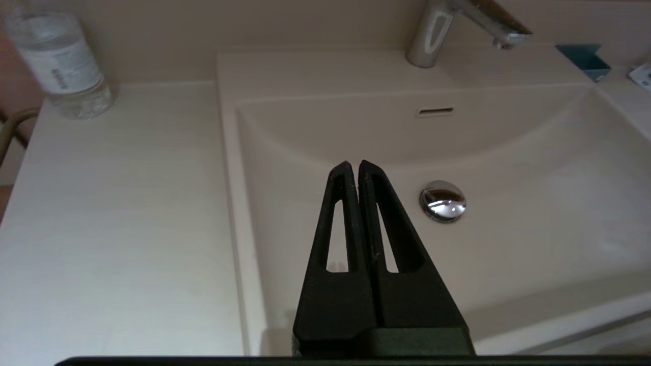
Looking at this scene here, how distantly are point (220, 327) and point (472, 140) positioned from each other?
46.9 cm

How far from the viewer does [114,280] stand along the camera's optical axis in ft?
1.030

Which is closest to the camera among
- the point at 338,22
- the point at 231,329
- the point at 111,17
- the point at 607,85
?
the point at 231,329

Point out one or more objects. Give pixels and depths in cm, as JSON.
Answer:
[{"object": "drain plug", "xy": [443, 201], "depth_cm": 49.3}]

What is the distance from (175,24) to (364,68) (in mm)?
263

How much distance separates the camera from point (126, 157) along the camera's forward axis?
15.85 inches

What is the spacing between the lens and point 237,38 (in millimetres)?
463

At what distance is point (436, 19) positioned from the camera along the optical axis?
1.474 feet

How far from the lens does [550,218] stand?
1.603 ft

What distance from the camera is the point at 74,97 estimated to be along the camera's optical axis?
15.69 inches

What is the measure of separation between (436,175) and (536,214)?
0.514 feet

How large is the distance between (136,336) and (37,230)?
158 mm

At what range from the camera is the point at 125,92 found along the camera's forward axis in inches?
18.49

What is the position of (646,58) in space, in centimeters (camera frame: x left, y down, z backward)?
(-66.7, -27.0, -67.3)

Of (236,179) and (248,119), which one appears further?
(248,119)

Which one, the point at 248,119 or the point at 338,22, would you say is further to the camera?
the point at 338,22

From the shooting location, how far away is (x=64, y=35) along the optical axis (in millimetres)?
359

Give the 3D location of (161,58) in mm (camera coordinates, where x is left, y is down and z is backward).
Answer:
(228, -183, -458)
